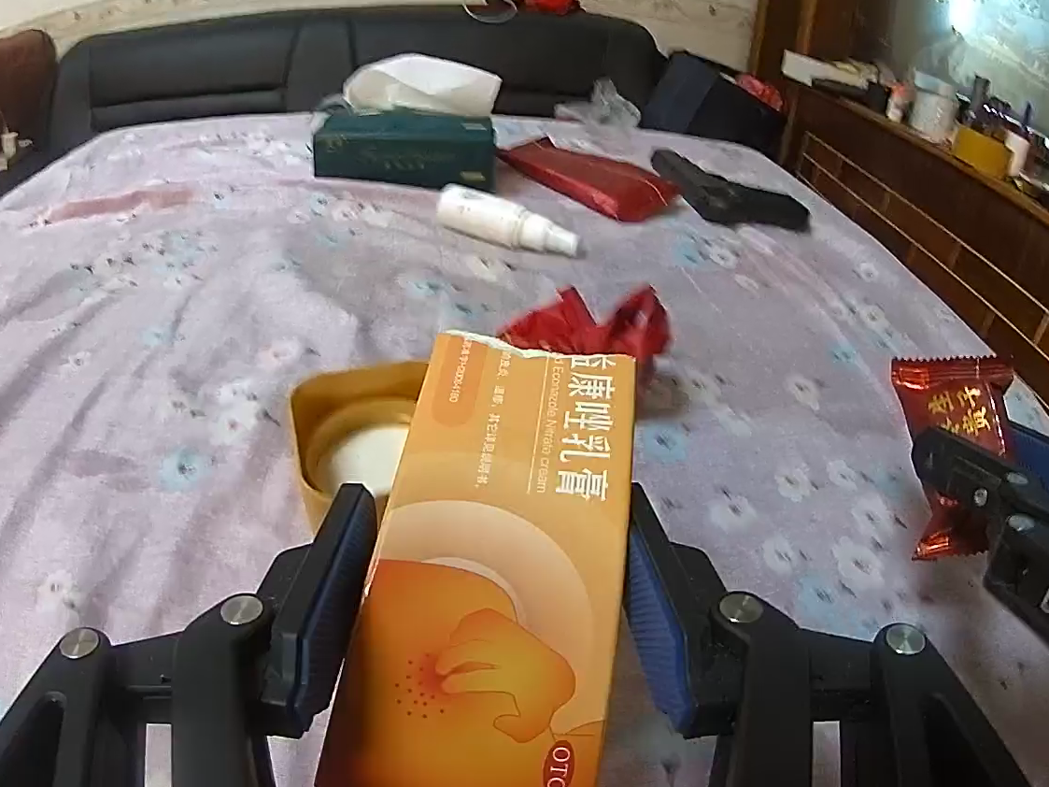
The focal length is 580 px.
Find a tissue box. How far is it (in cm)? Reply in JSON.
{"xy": [384, 147], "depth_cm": 42.0}
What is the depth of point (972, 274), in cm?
63.8
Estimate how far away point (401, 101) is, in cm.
44.3
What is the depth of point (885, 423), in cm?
25.2
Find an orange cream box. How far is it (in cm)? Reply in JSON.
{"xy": [473, 694], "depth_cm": 8.2}
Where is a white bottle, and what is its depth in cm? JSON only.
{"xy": [477, 214], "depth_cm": 37.0}
